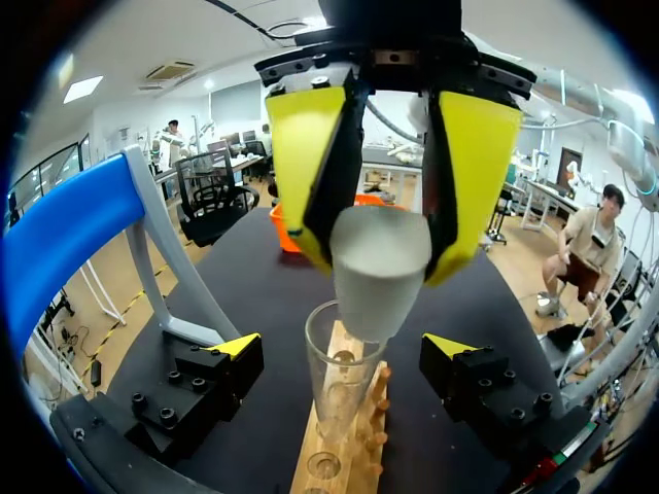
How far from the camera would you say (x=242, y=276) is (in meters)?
0.389

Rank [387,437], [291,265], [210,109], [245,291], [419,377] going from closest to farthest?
[387,437], [419,377], [245,291], [291,265], [210,109]

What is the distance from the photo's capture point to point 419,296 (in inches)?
13.95

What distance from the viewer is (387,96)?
3877 millimetres

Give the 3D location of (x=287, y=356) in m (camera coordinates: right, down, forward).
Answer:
(-0.067, 0.128, 0.256)

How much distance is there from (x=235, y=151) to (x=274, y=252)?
502.6 centimetres

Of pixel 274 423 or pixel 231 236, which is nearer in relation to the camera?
pixel 274 423

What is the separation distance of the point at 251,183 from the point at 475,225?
436.5 centimetres

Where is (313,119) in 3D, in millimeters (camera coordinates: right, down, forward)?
(-9, -49, 66)

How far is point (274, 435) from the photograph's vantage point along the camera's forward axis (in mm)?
166

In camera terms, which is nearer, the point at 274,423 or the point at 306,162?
the point at 306,162

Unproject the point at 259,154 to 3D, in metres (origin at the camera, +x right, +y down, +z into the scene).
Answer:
(-1.602, -2.068, 3.848)

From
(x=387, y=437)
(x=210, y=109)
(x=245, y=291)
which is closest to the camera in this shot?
(x=387, y=437)

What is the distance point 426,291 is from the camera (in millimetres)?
364

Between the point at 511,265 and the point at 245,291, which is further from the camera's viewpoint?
the point at 511,265

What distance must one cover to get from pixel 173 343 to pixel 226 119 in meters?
6.208

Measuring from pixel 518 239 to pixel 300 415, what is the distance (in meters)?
3.320

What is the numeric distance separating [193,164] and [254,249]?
4.501ft

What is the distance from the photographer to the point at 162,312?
244 mm

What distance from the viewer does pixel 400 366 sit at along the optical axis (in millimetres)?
246

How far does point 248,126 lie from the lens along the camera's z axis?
14.584ft

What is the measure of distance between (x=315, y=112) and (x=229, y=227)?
54.01 inches

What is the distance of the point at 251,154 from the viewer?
80.21 inches
